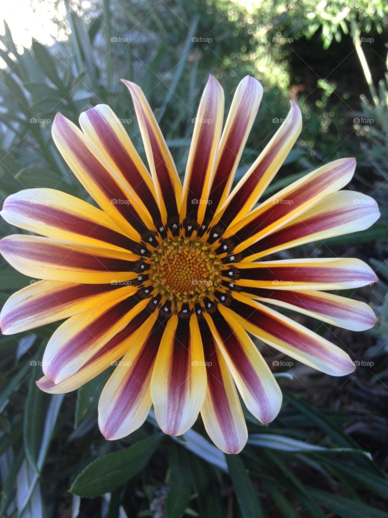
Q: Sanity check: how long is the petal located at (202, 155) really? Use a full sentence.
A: At its longest, the petal located at (202, 155) measures roughly 35 mm.
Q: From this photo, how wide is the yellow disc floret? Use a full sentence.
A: The yellow disc floret has a width of 18 mm.
